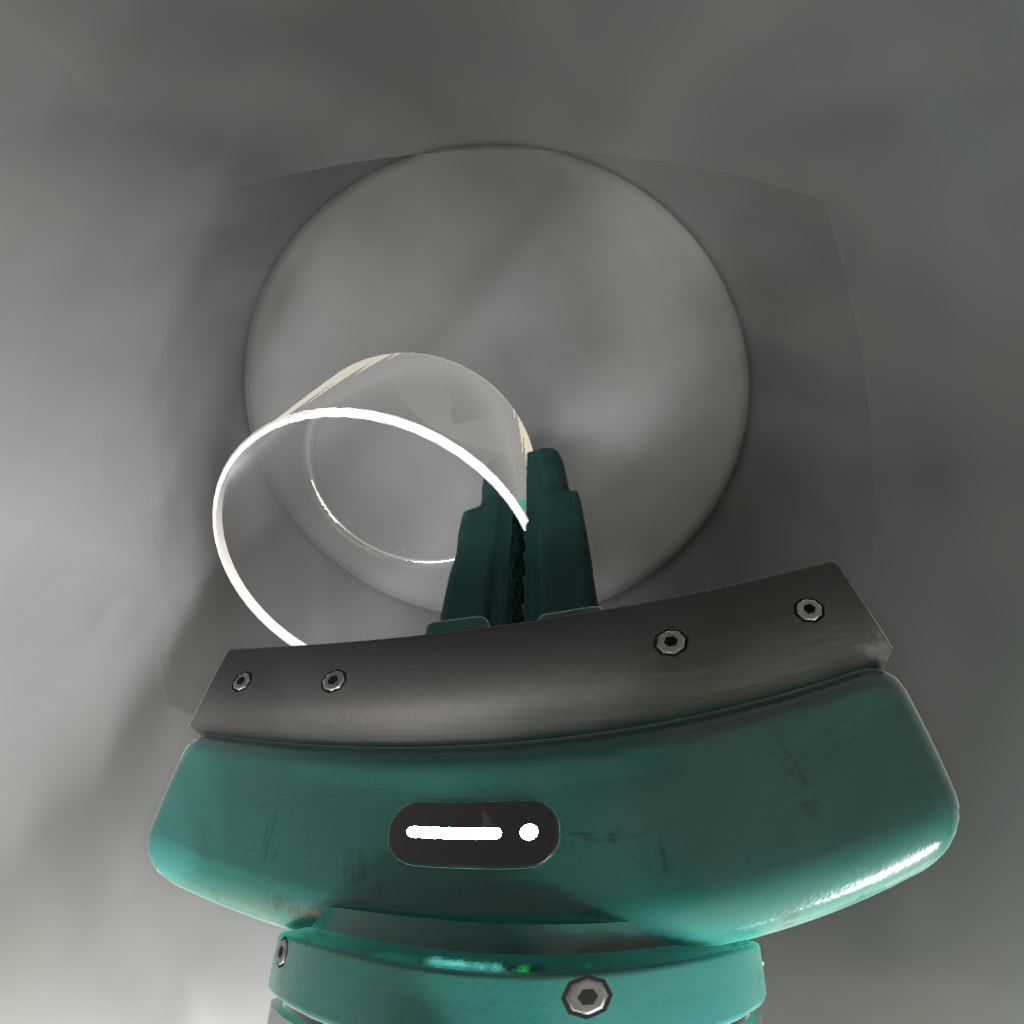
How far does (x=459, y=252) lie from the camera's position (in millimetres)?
135

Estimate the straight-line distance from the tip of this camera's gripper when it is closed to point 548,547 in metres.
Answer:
0.055

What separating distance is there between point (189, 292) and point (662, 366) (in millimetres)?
158

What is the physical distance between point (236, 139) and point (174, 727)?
16.9 cm

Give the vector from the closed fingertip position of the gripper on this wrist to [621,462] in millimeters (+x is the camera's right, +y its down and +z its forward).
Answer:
(37, -8, 23)

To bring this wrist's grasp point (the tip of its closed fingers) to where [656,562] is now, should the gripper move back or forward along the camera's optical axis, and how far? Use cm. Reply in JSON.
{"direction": "forward", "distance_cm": 5.0}

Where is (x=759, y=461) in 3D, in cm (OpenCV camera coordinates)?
(9.3, -1.9, 15.6)

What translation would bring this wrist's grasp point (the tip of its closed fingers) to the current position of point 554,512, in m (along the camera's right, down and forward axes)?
(0.005, 0.011, -0.040)

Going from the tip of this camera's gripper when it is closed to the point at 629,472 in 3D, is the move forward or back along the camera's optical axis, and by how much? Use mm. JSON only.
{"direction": "forward", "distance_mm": 25}

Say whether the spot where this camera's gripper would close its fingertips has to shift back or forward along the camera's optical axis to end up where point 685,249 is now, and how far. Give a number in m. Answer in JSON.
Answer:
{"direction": "back", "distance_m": 0.023}

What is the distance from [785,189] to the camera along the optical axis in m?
0.067

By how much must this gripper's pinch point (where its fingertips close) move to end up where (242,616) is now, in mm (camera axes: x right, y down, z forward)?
(-111, 52, 4)

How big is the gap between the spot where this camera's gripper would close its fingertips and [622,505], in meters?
0.053

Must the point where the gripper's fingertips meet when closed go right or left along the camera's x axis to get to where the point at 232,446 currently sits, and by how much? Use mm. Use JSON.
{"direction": "left", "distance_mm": 119}

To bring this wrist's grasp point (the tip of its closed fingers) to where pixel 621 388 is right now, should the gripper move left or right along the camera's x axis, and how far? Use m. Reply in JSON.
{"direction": "right", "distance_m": 0.034}

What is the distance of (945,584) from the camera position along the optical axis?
2.82 inches

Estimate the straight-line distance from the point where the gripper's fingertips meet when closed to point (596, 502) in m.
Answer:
0.045

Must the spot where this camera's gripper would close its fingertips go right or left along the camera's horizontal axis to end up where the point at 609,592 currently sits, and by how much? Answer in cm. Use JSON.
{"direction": "right", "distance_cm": 4.1}

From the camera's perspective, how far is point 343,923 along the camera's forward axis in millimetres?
31

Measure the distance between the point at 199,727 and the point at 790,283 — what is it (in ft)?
0.541
